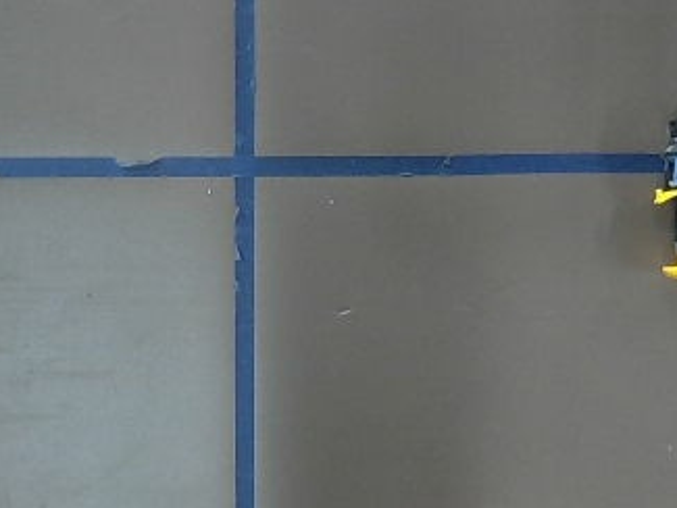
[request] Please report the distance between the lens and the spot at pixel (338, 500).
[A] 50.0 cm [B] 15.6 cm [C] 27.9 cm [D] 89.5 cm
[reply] A
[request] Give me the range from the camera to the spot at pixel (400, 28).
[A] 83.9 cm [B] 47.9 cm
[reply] B
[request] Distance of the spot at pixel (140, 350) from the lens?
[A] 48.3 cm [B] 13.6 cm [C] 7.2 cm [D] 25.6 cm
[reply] A
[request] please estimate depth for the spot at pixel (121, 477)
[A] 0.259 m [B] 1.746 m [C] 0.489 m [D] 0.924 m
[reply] C
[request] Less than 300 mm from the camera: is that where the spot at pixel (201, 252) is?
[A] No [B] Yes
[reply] A
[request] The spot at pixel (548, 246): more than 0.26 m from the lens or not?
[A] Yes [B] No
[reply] A
